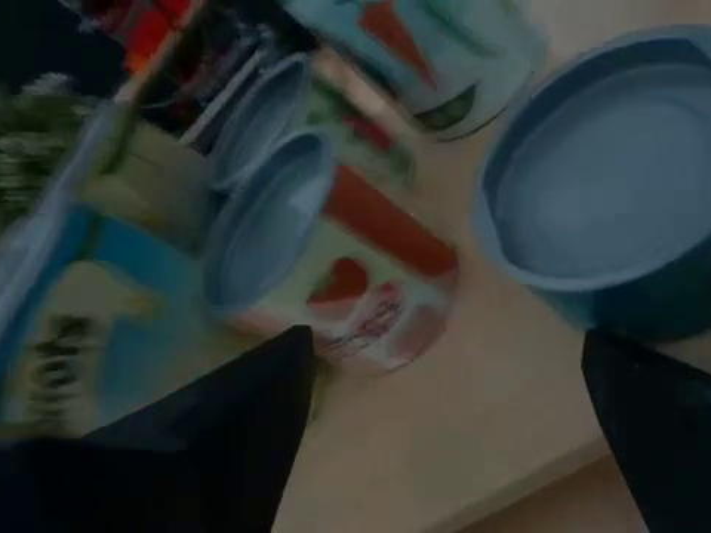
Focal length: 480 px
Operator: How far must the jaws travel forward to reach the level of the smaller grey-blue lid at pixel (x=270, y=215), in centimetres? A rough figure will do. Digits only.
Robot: 6
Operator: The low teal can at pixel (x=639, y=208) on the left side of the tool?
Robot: No.
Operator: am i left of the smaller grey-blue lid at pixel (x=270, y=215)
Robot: No.
